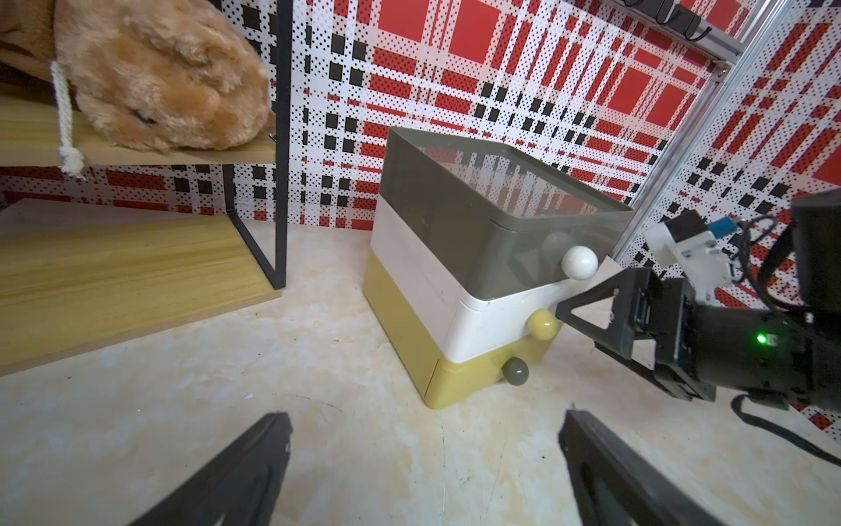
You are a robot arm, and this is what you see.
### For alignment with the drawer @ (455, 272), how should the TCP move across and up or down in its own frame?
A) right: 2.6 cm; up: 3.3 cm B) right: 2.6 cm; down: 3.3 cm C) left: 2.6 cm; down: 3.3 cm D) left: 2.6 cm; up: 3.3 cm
B) right: 2.6 cm; down: 3.3 cm

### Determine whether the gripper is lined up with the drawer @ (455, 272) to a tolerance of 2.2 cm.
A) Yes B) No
B) No

